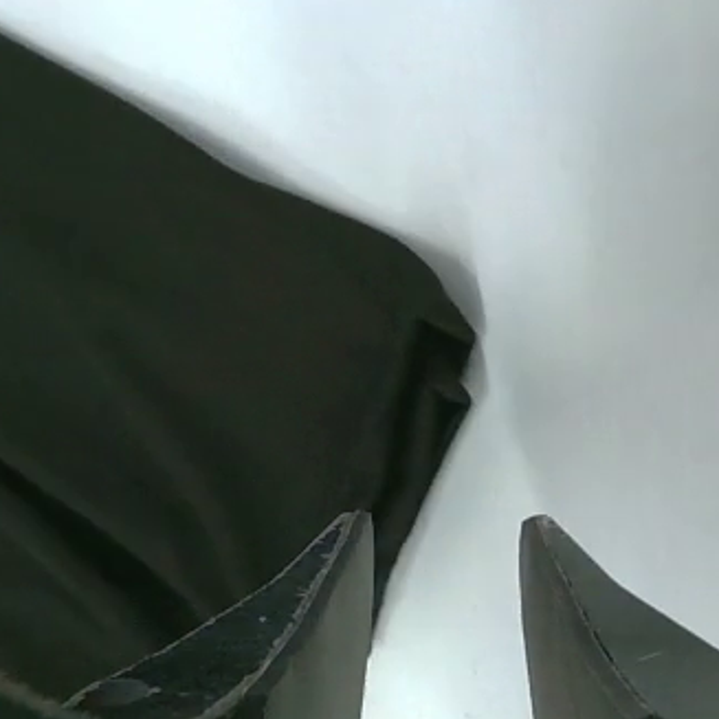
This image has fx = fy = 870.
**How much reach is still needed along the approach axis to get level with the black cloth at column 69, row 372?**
The black cloth at column 69, row 372 is 92 mm ahead.

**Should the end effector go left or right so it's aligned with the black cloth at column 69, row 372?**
Left, I think.

